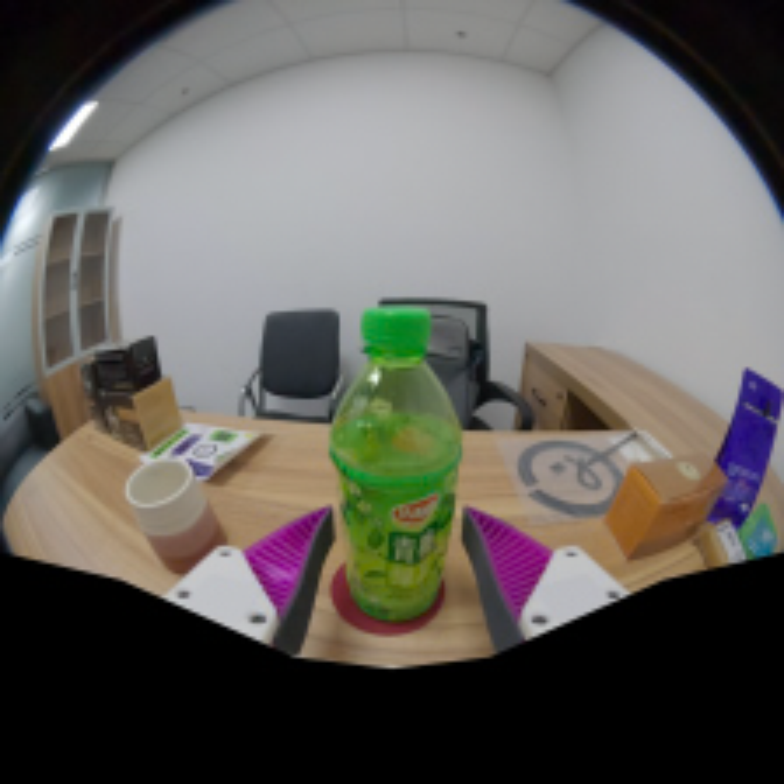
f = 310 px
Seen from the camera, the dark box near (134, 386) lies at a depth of 32 centimeters.
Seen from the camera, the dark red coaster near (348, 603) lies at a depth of 18 centimeters.
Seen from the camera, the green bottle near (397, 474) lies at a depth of 12 centimeters.
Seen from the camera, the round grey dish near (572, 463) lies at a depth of 35 centimeters.
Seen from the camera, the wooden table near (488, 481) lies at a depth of 33 centimeters.
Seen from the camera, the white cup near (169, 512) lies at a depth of 17 centimeters.
